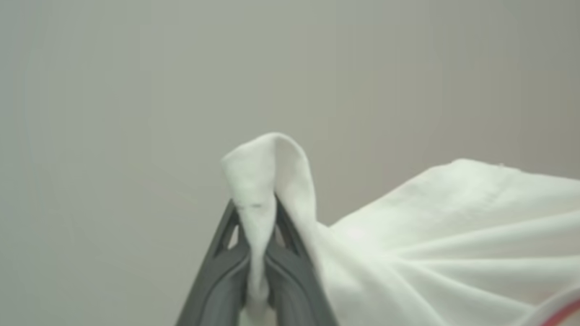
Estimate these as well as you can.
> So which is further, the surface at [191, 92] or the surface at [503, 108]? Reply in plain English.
Of the surface at [191, 92] and the surface at [503, 108], the camera is farther from the surface at [503, 108].
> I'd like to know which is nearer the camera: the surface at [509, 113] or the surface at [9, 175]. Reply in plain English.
The surface at [509, 113] and the surface at [9, 175] differ in depth, and the closer of them is the surface at [9, 175].
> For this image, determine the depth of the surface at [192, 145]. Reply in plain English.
The distance from the camera to the surface at [192, 145] is 0.326 meters.
